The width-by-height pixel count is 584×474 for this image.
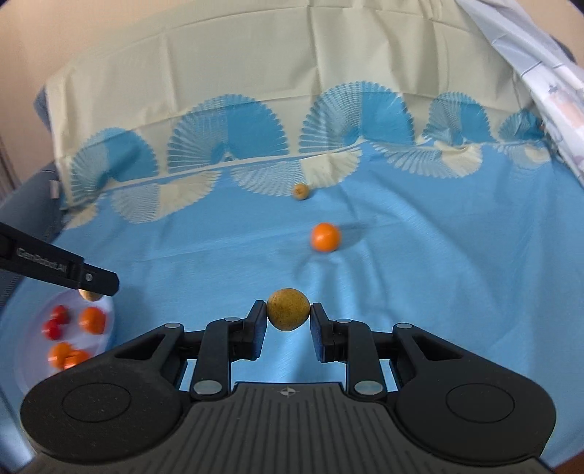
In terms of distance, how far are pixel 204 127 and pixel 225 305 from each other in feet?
1.354

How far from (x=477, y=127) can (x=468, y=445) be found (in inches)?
30.94

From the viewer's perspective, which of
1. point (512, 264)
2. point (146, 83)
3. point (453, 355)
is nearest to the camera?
point (453, 355)

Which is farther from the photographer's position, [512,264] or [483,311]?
[512,264]

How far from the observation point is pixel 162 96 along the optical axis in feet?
1.603

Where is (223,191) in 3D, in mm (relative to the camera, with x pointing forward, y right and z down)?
(506, -126, -102)

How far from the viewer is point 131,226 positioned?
463mm

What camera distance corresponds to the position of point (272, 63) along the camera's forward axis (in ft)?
1.589

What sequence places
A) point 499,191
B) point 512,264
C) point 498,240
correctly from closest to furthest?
point 512,264 < point 498,240 < point 499,191

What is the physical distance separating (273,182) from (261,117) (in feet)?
0.531

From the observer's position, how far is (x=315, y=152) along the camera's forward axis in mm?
560

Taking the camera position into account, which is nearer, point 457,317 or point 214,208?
point 457,317

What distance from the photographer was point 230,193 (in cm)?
49.6

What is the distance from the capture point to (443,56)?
47.1 centimetres

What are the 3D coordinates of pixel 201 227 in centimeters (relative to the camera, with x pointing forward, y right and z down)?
(42.9, -14.3, -2.9)

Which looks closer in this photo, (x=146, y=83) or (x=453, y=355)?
(x=453, y=355)

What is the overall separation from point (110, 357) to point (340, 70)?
61.4 centimetres

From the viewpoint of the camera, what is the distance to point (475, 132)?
1.833 feet

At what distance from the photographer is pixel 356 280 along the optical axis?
30.0cm

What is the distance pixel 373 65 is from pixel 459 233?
40.4 cm

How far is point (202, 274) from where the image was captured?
34.6 centimetres

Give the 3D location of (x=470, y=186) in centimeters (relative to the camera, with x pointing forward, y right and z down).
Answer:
(40.8, 32.7, -10.6)

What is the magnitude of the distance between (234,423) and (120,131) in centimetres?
66.4
